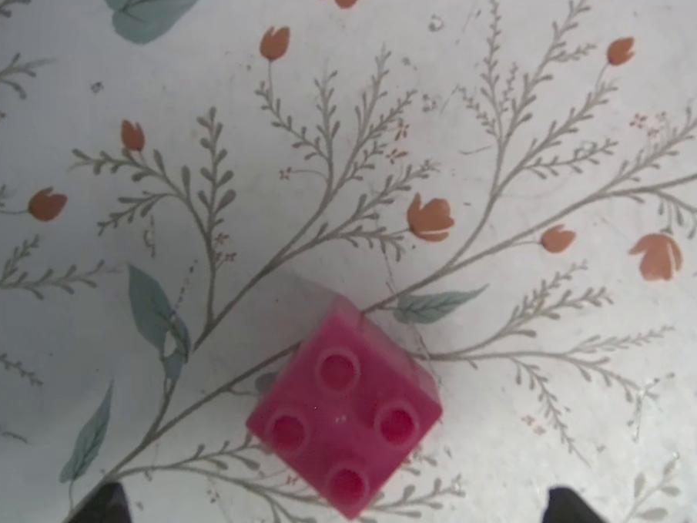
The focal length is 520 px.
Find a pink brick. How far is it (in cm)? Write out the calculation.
Position in the image: (344, 424)
Endpoints: (289, 361), (407, 458)
Span in pixels = √((407 - 289)² + (458 - 361)²) = 153 px
Physical span ≈ 3.2 cm
Distance from the camera = focal length · physical span / span in pixels = 520 · 3.2 / 153 = 10.9 cm
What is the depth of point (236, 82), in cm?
12.8
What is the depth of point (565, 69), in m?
0.125
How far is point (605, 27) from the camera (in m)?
0.124
